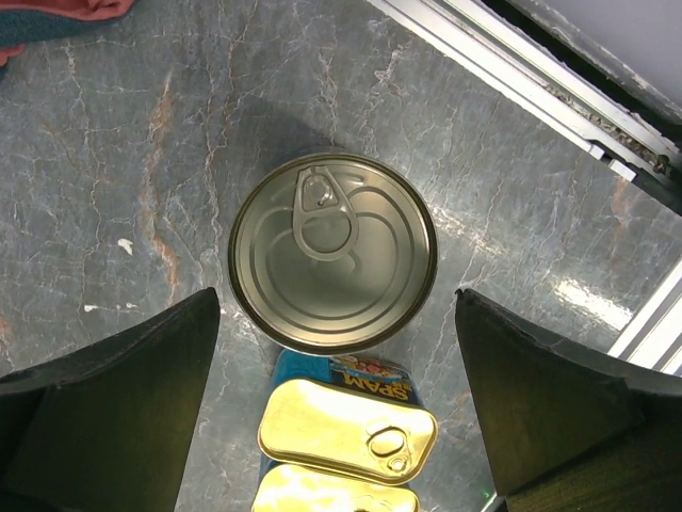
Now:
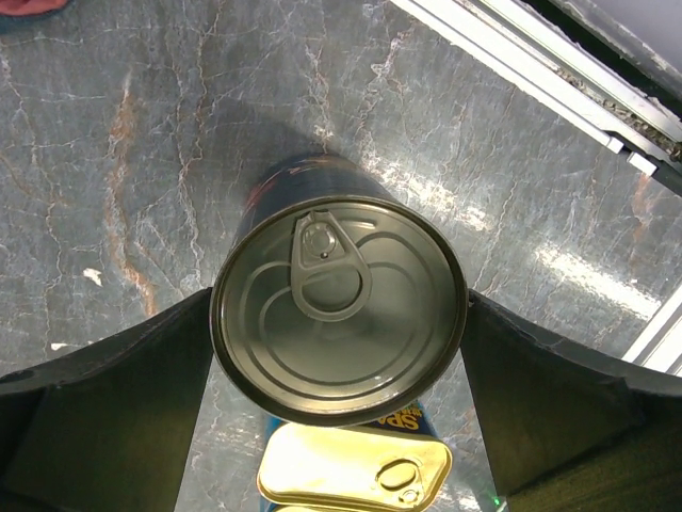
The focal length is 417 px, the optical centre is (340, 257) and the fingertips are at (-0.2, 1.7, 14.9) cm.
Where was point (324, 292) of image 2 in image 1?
[319, 235]
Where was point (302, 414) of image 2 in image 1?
[297, 343]
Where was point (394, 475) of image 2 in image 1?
[384, 442]
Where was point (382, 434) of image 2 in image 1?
[373, 399]
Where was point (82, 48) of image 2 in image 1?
[134, 50]
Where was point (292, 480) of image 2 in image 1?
[289, 438]
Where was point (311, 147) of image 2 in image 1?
[320, 140]
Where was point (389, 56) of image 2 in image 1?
[390, 64]
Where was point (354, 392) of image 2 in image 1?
[342, 326]
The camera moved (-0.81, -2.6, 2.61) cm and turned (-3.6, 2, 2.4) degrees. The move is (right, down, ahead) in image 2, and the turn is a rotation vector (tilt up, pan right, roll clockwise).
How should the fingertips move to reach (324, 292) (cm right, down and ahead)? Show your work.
In image 1: (319, 235)
Lens distortion: small
Without the rotation = (319, 235) rotated by (3.6, -2, -2.4) degrees = (303, 210)
Parallax in y = 210 − 292 = -82 px
Pixels from centre = 210 − 257 = -47 px
Depth = (focal length × move down − pixels from centre × move ahead) / parallax = (417 × (-2.6) − (-47) × 2.61) / (-82) = (-1084.2 − (-122.67)) / (-82) = -961.53 / (-82) = 11.7 cm
Right of the camera = (x − centre x) × depth / focal length = (324 − 340) × 11.7 / 417 = -0.4 cm
Down from the camera = (y − centre y) × depth / focal length = (292 − 257) × 11.7 / 417 = 1.0 cm
From the fingertips = (right, down, depth) − fingertips = (-0.4, 1.0, 11.7) − (-0.2, 1.7, 14.9) = (-0.2, -0.7, -3.2) cm
If I closed now, would that point be between the fingertips? no
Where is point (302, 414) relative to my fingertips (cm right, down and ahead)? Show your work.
In image 1: (297, 343)
Lens distortion: small
Without the rotation = (297, 343) rotated by (3.6, -2, -2.4) degrees = (286, 318)
Parallax in y = 318 − 414 = -96 px
Pixels from centre = 318 − 257 = 61 px
Depth = (focal length × move down − pixels from centre × move ahead) / parallax = (417 × (-2.6) − 61 × 2.61) / (-96) = (-1084.2 − 159.21) / (-96) = -1243.41 / (-96) = 13.0 cm
Right of the camera = (x − centre x) × depth / focal length = (302 − 340) × 13.0 / 417 = -1.2 cm
Down from the camera = (y − centre y) × depth / focal length = (414 − 257) × 13.0 / 417 = 4.9 cm
From the fingertips = (right, down, depth) − fingertips = (-1.2, 4.9, 13.0) − (-0.2, 1.7, 14.9) = (-1.0, 3.2, -1.9) cm
If I closed now, would that point be between the fingertips? maybe
